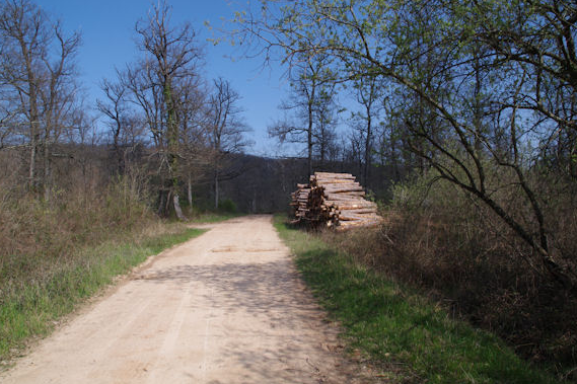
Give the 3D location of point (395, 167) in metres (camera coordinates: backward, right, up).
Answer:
(-7.08, 2.03, 0.46)

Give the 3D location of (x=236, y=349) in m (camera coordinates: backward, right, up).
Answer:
(-4.33, -0.59, -1.80)

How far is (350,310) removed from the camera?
18.3ft

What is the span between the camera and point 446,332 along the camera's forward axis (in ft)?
14.3

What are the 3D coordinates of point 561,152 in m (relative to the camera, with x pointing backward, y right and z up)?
(-5.09, 3.71, 0.54)

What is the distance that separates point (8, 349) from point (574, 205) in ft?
25.6

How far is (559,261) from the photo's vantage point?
544 cm

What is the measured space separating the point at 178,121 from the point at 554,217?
82.6ft

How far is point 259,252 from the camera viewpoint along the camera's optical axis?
1180cm

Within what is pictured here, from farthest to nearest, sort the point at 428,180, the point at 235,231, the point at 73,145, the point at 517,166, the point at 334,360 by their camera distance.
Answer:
the point at 73,145
the point at 235,231
the point at 428,180
the point at 517,166
the point at 334,360

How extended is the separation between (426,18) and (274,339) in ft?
16.9

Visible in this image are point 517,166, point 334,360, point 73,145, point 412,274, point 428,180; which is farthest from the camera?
point 73,145

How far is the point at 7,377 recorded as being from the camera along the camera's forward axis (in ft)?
12.2

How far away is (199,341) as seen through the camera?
180 inches

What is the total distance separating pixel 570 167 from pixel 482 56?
2030mm

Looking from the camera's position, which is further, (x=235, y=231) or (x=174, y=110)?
(x=174, y=110)

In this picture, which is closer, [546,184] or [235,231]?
[546,184]

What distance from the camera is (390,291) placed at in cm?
601

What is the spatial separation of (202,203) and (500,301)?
117 ft

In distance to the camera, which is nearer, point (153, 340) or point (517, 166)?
point (153, 340)

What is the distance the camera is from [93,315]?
18.6 feet

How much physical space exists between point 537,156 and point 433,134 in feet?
4.98

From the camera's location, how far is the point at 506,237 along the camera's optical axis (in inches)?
247
